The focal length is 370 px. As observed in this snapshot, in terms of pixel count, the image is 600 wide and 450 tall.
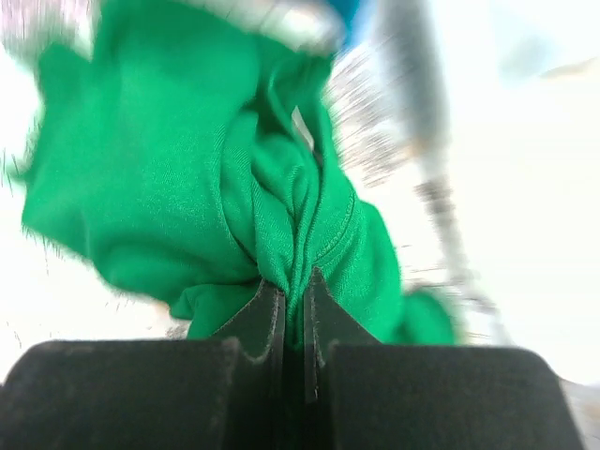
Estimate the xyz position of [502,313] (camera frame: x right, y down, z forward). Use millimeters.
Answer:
(164, 69, 296)

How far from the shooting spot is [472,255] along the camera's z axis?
29.9 cm

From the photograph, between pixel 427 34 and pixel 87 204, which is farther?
pixel 427 34

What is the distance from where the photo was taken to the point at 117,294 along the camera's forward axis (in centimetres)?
25.6

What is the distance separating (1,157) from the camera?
25.6 cm

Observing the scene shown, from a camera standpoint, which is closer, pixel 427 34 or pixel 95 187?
pixel 95 187

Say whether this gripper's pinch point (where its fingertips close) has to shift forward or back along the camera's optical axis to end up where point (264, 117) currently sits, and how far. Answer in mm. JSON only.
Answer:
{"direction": "forward", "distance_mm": 19}

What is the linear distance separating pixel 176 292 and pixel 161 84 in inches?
3.74

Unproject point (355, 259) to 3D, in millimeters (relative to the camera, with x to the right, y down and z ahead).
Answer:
(22, 12, 144)

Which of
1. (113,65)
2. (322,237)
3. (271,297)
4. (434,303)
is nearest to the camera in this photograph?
(271,297)

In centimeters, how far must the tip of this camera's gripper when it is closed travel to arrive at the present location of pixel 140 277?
6.8

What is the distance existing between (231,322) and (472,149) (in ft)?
0.947

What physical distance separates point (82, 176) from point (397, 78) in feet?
0.827

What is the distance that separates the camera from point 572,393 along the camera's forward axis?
0.298 metres

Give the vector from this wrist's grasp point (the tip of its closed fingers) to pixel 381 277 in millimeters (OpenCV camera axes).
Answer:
(35, 1, 5)

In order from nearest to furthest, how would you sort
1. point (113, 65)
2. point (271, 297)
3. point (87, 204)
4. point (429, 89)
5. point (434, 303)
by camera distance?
point (271, 297) < point (87, 204) < point (113, 65) < point (434, 303) < point (429, 89)

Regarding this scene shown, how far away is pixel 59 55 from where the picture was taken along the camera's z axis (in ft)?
0.678

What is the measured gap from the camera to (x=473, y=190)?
1.003ft

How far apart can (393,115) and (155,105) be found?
0.672 ft

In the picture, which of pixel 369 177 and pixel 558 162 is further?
pixel 558 162

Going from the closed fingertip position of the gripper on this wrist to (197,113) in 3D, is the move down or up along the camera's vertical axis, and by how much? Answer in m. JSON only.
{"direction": "up", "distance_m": 0.068}

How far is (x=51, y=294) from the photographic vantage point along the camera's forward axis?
251 mm

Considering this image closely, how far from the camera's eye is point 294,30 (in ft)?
0.986

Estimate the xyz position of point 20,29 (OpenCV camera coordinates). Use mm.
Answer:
(-206, -147, 268)

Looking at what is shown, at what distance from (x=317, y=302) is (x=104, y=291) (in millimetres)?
209

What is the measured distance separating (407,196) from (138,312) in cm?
22.1

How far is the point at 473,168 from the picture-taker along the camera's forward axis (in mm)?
308
